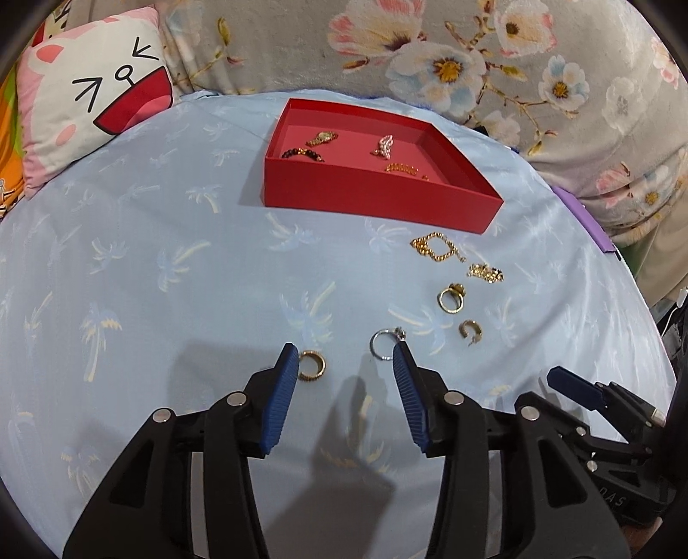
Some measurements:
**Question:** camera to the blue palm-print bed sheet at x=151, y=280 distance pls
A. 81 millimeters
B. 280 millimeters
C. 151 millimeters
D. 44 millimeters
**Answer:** C

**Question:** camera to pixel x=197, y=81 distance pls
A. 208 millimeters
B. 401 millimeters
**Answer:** B

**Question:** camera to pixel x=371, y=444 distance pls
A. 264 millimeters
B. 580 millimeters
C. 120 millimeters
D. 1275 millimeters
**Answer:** C

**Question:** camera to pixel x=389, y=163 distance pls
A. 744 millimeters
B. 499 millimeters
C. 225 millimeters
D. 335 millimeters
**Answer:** D

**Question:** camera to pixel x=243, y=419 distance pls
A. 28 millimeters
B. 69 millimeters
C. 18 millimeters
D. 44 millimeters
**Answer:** B

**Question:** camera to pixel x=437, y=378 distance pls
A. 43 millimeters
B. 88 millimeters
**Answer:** B

